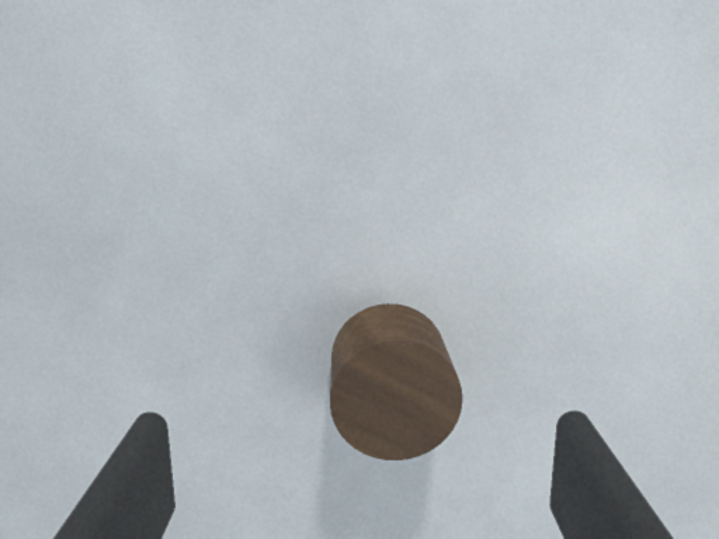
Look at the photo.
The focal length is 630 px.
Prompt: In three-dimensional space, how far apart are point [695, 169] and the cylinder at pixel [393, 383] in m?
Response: About 0.123 m.

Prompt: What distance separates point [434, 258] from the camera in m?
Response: About 0.214 m.

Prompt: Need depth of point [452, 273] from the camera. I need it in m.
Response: About 0.216 m.

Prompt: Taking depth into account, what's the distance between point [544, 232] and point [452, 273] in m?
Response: About 0.034 m.

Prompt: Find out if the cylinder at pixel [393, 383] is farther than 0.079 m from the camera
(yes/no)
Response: Yes.

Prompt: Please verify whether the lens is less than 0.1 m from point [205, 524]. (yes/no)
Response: No.

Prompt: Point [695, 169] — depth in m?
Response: About 0.208 m.

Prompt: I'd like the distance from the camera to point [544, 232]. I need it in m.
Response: About 0.212 m.

